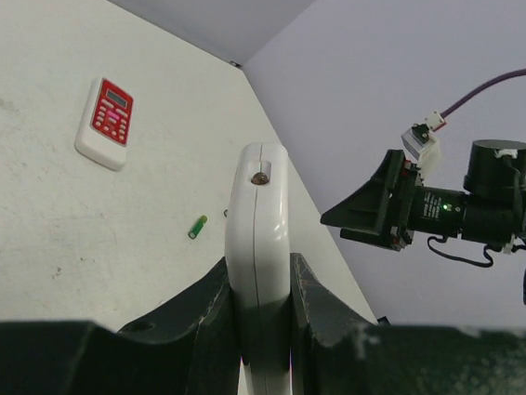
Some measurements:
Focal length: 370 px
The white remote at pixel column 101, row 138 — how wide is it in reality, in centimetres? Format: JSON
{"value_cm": 5.1}
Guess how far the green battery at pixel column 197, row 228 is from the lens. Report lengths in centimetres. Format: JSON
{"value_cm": 46.6}
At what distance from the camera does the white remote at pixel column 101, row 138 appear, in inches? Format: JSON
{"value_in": 15.7}
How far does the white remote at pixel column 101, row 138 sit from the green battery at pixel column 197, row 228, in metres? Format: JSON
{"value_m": 0.152}
